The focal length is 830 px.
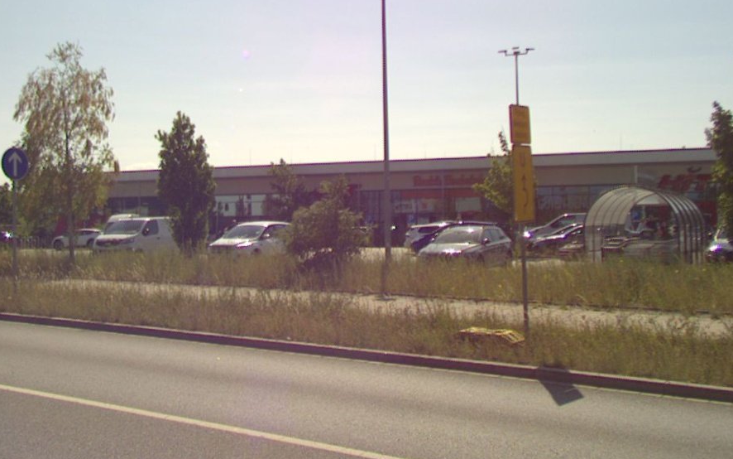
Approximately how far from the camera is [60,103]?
22.1m

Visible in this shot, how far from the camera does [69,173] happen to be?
829 inches

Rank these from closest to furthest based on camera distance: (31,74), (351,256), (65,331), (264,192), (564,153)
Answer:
(65,331) < (351,256) < (31,74) < (564,153) < (264,192)

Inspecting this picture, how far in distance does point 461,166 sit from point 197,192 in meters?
38.7

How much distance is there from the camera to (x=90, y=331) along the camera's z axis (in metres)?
11.2

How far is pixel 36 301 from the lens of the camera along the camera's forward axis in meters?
13.4

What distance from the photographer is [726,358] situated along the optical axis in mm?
9703

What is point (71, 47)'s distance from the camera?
22275 millimetres

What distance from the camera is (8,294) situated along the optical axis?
14748mm

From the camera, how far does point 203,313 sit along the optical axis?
39.0ft

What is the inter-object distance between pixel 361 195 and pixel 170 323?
2271 inches

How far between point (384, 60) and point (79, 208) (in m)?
9.86

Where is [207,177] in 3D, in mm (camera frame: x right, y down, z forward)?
(-5375, -1699, 27411)

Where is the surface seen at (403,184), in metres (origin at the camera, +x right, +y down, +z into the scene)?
(2.77, -3.61, 68.84)

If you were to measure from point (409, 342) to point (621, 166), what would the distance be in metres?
58.3

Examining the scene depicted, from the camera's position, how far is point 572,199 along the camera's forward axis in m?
66.4

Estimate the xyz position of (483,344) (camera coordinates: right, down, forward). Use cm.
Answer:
(130, 129, 1011)

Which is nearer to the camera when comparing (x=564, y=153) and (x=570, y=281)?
(x=570, y=281)

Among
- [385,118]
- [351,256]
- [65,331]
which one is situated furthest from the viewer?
[385,118]

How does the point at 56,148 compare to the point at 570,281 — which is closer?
the point at 570,281

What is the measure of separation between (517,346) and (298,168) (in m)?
56.6

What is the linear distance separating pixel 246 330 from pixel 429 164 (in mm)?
53971

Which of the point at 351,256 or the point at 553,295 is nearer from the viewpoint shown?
the point at 553,295
